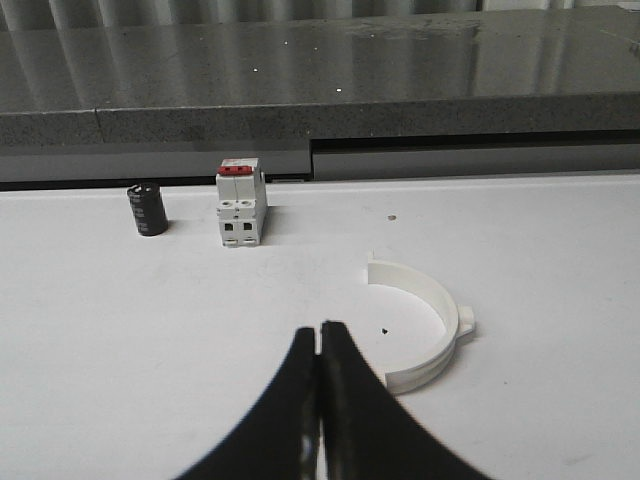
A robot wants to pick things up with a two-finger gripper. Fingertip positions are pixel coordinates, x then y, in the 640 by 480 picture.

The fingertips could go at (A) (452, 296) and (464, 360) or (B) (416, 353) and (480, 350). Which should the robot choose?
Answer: B

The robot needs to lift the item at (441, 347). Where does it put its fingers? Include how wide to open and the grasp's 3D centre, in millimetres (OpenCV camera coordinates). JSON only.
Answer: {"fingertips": [[421, 312], [480, 309]], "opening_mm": 44, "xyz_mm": [102, 62, 373]}

